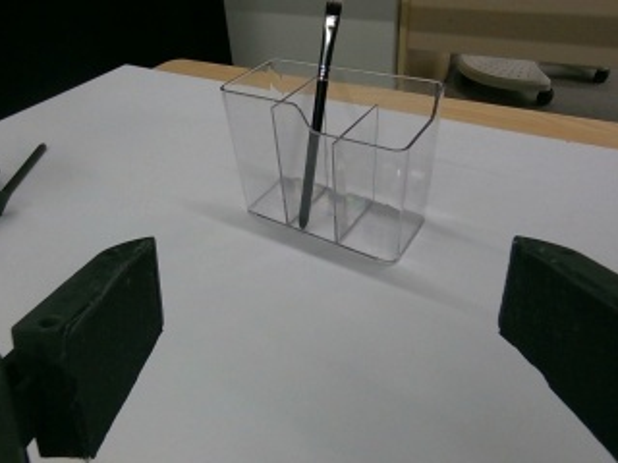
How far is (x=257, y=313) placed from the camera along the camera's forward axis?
0.25 metres

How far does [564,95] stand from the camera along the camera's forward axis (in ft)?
5.63

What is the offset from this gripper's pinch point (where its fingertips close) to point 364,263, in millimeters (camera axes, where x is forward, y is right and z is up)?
(167, 32, -13)

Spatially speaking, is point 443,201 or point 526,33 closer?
point 443,201

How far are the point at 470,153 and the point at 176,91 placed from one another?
0.37 metres

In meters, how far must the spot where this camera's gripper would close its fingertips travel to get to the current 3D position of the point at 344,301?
0.15

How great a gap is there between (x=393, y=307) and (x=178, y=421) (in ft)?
0.43

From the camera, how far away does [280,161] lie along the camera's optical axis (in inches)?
10.74

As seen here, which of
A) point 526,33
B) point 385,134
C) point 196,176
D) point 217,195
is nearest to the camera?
point 385,134

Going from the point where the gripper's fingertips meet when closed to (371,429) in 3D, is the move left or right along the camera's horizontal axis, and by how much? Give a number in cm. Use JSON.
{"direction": "right", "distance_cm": 2.5}

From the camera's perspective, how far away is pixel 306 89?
271 mm

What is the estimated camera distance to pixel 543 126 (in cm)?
43.5

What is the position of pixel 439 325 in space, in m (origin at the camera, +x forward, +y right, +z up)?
(0.239, 0.073, -0.053)

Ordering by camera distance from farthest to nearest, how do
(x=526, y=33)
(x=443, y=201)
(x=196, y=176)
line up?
(x=526, y=33), (x=196, y=176), (x=443, y=201)

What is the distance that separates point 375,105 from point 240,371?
0.18m

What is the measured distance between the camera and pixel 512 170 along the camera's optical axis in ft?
1.15

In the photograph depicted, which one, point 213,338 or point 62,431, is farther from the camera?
point 213,338

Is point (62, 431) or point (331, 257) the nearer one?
point (62, 431)

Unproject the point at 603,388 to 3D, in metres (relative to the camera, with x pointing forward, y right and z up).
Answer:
(0.075, 0.051, -0.027)

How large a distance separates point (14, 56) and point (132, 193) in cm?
110.3

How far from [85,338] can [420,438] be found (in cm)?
17.3

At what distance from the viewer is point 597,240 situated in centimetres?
28.3

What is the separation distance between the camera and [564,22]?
1.20 m

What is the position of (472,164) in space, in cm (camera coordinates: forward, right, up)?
(35.9, 13.7, 5.6)

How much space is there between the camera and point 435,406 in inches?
8.02

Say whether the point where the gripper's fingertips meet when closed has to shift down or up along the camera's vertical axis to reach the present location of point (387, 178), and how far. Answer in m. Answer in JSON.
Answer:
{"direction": "up", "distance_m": 0.038}

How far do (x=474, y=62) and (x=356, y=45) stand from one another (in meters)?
0.61
